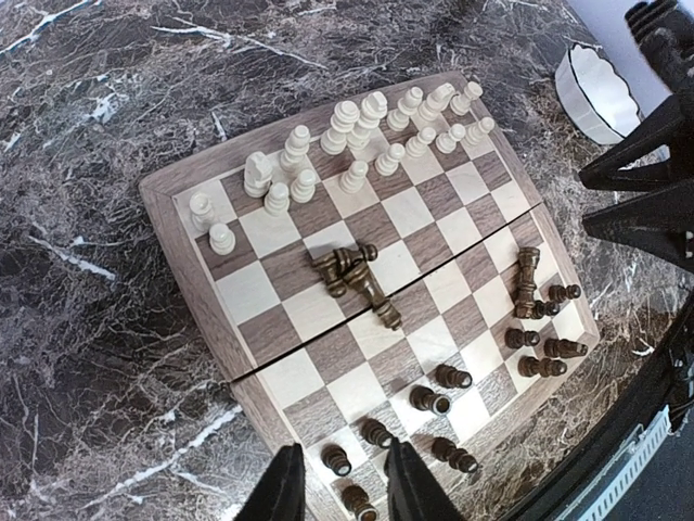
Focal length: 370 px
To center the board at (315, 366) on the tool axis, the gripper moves 1.7 centimetres left and 6.2 centimetres down.
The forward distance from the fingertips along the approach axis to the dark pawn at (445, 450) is 8.8 centimetres.
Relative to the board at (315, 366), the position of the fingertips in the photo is lower.
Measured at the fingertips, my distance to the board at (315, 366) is 13.1 centimetres.
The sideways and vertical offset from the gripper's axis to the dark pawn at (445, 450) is 6.9 centimetres right and 11.7 centimetres down.
